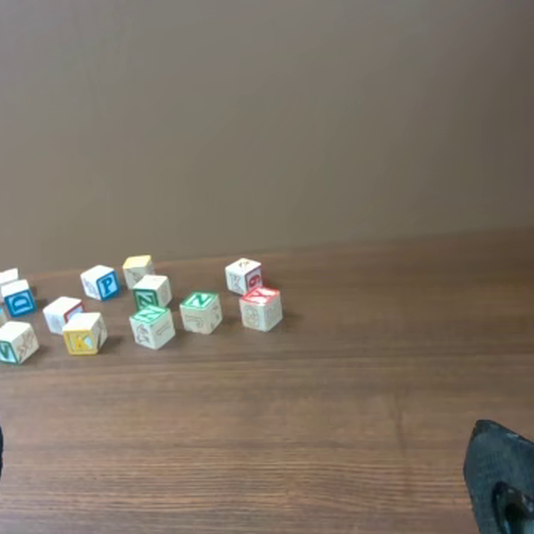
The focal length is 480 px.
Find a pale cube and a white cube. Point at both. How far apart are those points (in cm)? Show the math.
Pale cube: pixel (200, 310), depth ≈ 46.7 cm
White cube: pixel (152, 321), depth ≈ 45.8 cm
Offset across the image ≈ 4.7 cm
Depth offset = 46.7 - 45.8 = 0.9 cm
Total distance = sqrt(offset across the image^2 + depth offset^2) = sqrt(4.7^2 + 0.9^2) = 4.8 cm
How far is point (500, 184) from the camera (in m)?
0.58
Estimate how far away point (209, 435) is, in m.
0.35
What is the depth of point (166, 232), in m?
0.65
